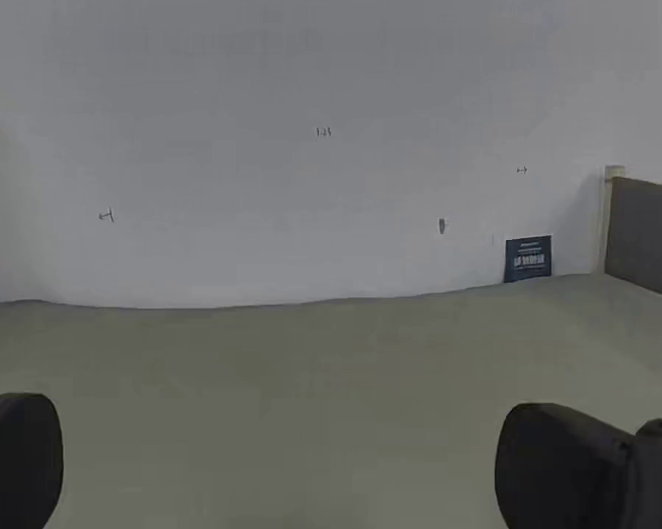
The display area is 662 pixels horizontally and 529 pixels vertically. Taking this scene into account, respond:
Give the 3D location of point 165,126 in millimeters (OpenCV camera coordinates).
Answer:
(-443, -368, 1017)

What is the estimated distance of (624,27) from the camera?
1082 millimetres

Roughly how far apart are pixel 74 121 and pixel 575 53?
1.563 meters

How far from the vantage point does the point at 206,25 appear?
3.101 ft

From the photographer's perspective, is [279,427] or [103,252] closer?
[279,427]

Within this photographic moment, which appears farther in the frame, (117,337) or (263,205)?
(263,205)

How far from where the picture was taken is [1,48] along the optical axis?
2.834ft

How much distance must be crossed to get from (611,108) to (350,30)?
3.073 ft

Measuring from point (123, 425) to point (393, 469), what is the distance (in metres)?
0.432

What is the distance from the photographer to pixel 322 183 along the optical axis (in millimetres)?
1118

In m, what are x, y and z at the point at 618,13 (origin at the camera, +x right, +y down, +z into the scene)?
(1.048, -0.827, 1.065)

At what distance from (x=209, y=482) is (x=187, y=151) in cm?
83.9

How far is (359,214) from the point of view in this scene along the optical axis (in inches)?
45.53

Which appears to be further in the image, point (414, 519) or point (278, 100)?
point (278, 100)

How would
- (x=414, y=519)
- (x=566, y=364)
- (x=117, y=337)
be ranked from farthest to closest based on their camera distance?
(x=117, y=337) > (x=566, y=364) > (x=414, y=519)

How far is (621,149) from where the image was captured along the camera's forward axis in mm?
1209

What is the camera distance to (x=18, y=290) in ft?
3.611

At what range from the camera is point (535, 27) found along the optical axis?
3.460ft

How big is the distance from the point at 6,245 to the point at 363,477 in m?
1.236

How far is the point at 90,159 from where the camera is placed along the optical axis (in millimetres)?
1014

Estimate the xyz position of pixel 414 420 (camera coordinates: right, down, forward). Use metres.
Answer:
(0.139, 0.256, 0.650)

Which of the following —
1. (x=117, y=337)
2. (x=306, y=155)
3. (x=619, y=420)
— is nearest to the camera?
(x=619, y=420)

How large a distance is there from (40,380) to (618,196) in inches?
63.43
